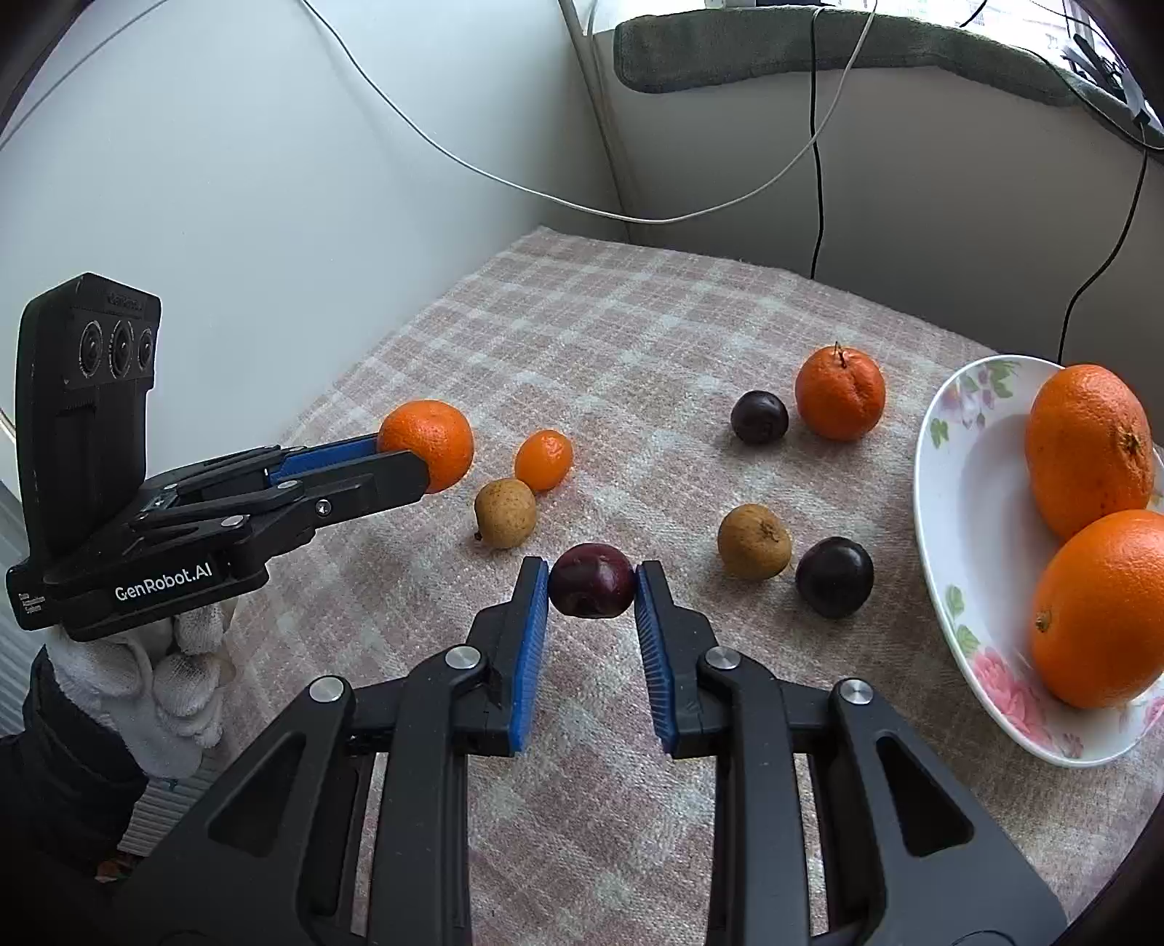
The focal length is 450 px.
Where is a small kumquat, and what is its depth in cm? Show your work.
Location: (544, 460)
Endpoints: (522, 443), (566, 476)
Size in pixels = √((566 − 522)² + (476 − 443)²) = 55 px
True size ≈ 2.4 cm
Depth = focal length × true size ÷ size in pixels = 450 × 2.4 ÷ 55 = 19.6 cm
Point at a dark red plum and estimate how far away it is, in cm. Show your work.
Location: (591, 591)
Endpoints: (548, 581), (636, 581)
Size in pixels = 636 − 548 = 88 px
True size ≈ 2.3 cm
Depth = focal length × true size ÷ size in pixels = 450 × 2.3 ÷ 88 = 11.8 cm
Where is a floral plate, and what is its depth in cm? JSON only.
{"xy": [961, 510], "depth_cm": 12.2}
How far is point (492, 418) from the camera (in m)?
0.242
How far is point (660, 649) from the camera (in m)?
0.084
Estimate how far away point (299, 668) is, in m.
0.169
